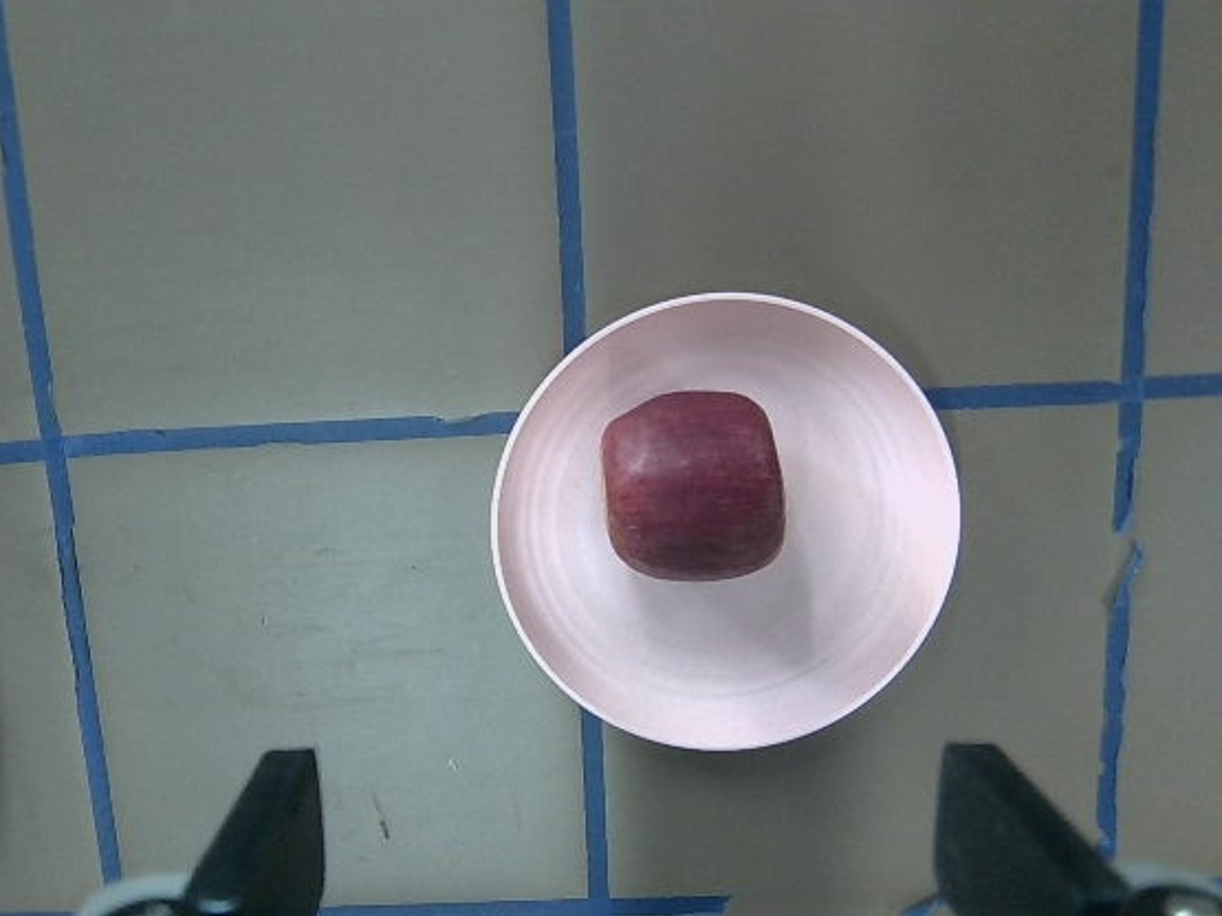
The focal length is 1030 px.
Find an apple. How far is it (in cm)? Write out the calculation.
Location: (692, 487)
Edges: (685, 393), (701, 580)
Apparent size = √((701 - 685)² + (580 - 393)²) = 188 px
Real size ≈ 7.2 cm
Depth = focal length · real size / apparent size = 1030 · 7.2 / 188 = 39.4 cm
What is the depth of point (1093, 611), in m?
0.465
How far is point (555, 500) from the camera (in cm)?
45.0
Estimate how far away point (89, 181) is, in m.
0.444
